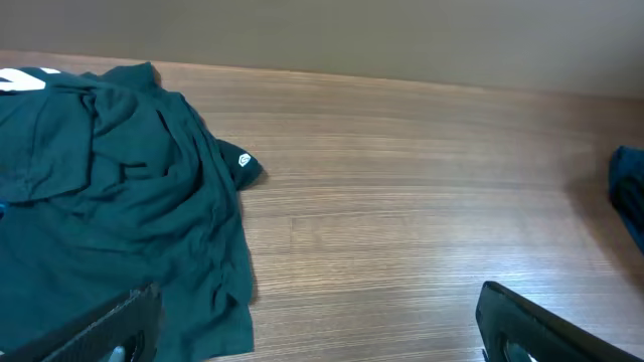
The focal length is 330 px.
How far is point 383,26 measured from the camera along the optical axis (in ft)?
1.701

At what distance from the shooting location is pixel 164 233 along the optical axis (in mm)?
348

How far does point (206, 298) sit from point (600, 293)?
56.9cm

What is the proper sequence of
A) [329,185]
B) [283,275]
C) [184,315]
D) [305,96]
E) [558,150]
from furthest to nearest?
[558,150], [305,96], [329,185], [283,275], [184,315]

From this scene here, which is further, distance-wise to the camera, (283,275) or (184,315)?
(283,275)

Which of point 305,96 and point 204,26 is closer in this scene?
point 204,26

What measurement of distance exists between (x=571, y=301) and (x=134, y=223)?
1.953ft

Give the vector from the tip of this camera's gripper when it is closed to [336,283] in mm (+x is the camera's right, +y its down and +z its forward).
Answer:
(19, 99, 332)

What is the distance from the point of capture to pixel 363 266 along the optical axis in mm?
444

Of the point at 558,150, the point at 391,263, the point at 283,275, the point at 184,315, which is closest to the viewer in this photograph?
the point at 184,315

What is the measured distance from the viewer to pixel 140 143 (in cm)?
37.7

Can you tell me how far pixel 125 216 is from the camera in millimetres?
342

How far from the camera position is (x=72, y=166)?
0.347m

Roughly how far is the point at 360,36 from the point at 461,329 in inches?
18.12

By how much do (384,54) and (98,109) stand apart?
1.444ft

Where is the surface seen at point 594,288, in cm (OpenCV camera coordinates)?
(41.6, 16.3, 49.4)

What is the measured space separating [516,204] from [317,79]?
1.322 feet

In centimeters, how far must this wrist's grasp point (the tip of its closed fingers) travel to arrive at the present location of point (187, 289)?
32.5

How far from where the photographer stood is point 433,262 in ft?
1.527

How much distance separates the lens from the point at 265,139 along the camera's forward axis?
0.510 m

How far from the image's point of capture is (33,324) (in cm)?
31.8

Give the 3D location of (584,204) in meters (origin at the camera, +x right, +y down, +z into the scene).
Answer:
(0.461, 0.040, 0.569)

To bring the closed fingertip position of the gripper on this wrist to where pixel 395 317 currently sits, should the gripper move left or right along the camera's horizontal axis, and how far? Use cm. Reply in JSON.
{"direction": "right", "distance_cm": 9.6}

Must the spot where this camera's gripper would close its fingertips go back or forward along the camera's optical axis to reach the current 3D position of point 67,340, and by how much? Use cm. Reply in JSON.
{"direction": "back", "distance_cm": 3.4}

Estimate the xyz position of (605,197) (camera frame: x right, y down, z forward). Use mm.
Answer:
(513, 29, 586)

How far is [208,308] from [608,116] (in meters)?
0.865

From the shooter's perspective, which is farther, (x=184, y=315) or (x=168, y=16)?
(x=168, y=16)
